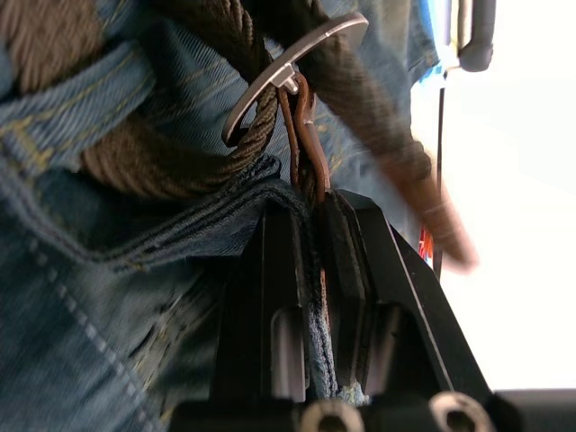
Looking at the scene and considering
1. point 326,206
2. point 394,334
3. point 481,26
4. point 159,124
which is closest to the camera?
point 394,334

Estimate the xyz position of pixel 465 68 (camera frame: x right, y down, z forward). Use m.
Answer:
(0.243, -0.194, 0.484)

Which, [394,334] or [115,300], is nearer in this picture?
[394,334]

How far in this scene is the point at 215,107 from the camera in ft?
0.403

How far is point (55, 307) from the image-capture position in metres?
0.080

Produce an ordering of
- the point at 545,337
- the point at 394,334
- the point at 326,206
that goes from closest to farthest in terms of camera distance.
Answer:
the point at 394,334 → the point at 326,206 → the point at 545,337

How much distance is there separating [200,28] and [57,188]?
57 millimetres

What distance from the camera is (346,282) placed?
0.206 feet

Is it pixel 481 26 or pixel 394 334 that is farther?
pixel 481 26

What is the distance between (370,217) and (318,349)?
3.3cm

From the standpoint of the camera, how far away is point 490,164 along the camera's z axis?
587 mm

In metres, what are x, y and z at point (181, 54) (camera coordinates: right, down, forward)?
(-0.033, -0.047, 0.107)

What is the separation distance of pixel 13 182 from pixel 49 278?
0.024m

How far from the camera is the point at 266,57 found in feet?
0.299

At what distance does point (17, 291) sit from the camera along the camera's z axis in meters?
0.075

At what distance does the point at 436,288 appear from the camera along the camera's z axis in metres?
0.064

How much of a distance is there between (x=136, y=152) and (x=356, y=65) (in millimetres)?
59

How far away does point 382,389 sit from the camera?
0.218 feet

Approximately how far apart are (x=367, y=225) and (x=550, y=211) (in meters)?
0.624

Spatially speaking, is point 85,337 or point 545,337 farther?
point 545,337

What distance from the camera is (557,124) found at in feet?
1.755

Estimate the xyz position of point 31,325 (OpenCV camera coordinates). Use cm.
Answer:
(-5.7, 2.5, 7.6)
